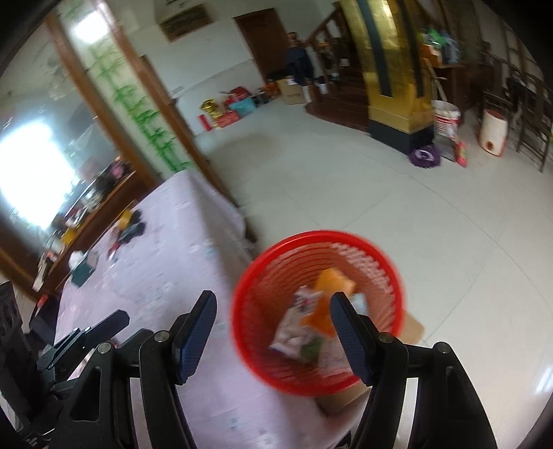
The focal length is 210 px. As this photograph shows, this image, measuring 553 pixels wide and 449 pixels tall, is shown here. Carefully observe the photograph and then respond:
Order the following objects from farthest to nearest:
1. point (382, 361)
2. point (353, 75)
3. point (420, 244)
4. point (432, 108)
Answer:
point (353, 75), point (432, 108), point (420, 244), point (382, 361)

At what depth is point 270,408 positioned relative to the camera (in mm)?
187

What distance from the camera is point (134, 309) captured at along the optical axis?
1.238ft

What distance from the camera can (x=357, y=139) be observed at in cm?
177.9

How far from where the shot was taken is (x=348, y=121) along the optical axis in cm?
195.9

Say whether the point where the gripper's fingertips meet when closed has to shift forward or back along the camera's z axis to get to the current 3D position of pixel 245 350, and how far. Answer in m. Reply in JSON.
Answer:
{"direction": "forward", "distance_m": 0.094}

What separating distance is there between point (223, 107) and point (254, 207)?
3.219m

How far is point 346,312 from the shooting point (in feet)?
0.315

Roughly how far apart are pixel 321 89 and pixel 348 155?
60.94 inches

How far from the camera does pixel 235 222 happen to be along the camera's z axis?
0.849 metres

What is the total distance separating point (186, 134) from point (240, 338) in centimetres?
92.6

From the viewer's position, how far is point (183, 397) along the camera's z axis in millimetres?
225

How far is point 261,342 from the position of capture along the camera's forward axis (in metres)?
0.256

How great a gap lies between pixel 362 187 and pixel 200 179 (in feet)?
3.662

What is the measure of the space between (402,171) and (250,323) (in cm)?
160.7

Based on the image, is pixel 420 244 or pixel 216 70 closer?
pixel 420 244

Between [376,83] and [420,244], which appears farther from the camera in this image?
[376,83]

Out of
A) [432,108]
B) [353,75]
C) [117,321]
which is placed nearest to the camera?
[117,321]

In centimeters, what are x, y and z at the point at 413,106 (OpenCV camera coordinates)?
(109.9, -102.9, 114.0)

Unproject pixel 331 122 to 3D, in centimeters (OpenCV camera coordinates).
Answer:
(69.4, -136.9, 216.1)

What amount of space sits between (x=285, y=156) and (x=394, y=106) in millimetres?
1164

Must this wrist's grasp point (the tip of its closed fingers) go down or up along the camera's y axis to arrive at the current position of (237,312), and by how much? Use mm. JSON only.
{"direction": "down", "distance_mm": 58}

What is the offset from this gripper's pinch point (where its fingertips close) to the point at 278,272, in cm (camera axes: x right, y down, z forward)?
(0.7, 1.4, 18.2)

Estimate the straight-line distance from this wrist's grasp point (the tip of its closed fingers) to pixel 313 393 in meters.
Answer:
0.131

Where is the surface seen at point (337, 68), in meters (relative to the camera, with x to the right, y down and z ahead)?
(0.923, -2.431, 2.207)

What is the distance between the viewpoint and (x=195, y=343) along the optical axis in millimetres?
84

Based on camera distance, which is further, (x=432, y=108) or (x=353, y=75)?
(x=353, y=75)
